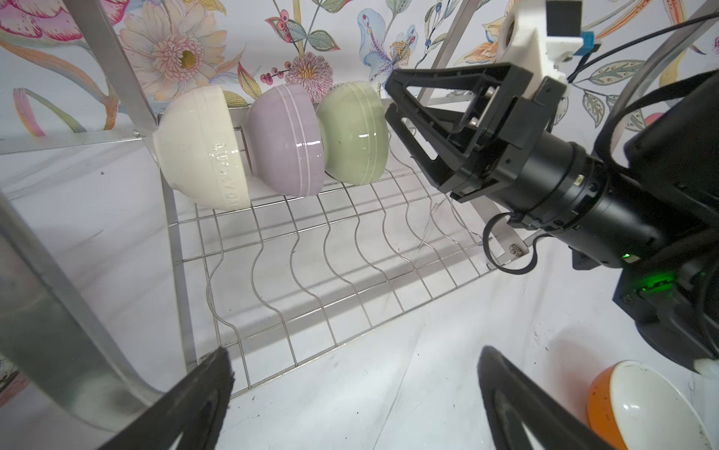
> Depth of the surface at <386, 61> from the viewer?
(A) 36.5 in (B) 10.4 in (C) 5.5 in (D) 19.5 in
D
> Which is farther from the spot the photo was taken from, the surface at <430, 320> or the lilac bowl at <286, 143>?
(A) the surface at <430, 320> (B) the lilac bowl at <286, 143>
A
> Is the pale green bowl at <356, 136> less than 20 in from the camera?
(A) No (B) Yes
B
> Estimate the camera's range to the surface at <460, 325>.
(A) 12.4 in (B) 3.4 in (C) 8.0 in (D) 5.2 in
A
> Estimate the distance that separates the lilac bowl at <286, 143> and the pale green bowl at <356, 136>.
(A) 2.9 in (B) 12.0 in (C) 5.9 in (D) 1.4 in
A
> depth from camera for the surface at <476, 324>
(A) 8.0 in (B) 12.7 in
B
